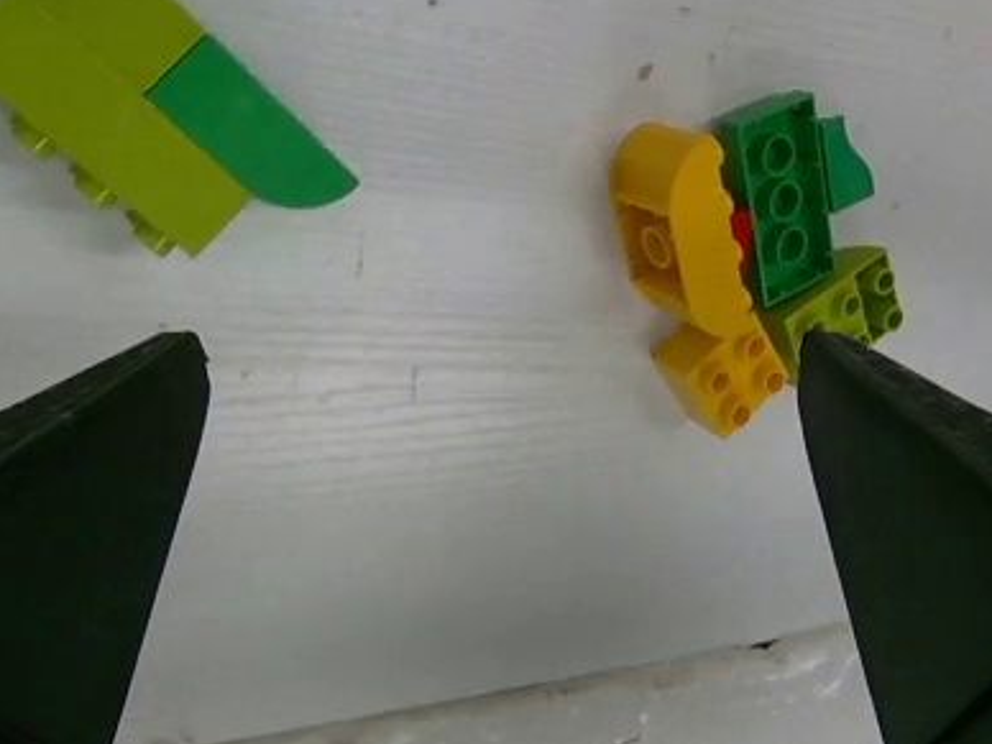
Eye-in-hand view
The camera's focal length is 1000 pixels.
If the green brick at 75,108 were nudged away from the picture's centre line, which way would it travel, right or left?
Left.
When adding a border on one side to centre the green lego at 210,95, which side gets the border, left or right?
Left.
